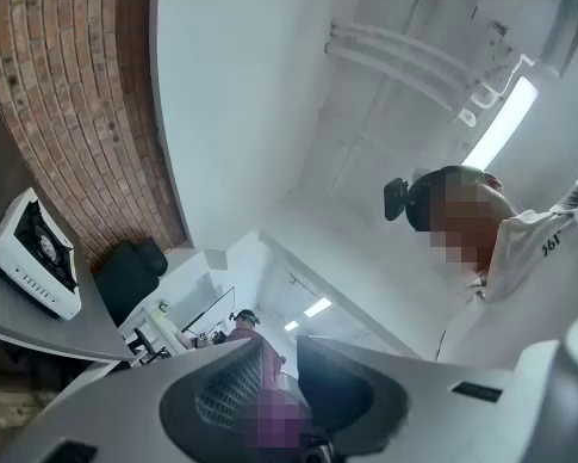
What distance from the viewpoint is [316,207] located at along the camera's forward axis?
246.6 centimetres

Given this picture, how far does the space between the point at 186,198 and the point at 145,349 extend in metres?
1.116

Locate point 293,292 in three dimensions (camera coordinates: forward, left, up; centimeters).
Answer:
(421.2, -12.5, -149.0)

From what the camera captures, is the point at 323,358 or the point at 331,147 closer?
the point at 323,358

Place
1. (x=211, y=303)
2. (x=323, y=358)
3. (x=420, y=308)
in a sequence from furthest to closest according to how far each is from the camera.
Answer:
(x=211, y=303) → (x=420, y=308) → (x=323, y=358)

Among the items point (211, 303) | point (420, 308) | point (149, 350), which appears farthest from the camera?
point (211, 303)

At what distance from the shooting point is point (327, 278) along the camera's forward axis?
71.71 inches

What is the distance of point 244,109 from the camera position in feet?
3.558

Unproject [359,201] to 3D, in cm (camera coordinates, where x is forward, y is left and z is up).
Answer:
(232.8, -93.1, 41.2)

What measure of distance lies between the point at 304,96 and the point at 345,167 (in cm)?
97.0

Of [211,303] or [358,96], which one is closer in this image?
[358,96]

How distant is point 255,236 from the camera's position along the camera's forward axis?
202.9 centimetres

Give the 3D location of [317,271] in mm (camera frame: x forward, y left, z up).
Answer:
(1848, -303, -416)

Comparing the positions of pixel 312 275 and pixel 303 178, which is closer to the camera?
pixel 312 275

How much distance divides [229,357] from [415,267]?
9.554 feet

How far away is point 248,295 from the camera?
418.3cm

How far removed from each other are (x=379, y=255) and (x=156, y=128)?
2.551 metres

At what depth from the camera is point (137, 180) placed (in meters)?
0.879

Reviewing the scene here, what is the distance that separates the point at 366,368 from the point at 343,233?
2.324 m

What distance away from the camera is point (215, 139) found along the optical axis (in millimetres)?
1054

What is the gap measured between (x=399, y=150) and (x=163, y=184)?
213.8cm

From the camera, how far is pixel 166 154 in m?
0.880

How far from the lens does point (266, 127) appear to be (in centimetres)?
137.1
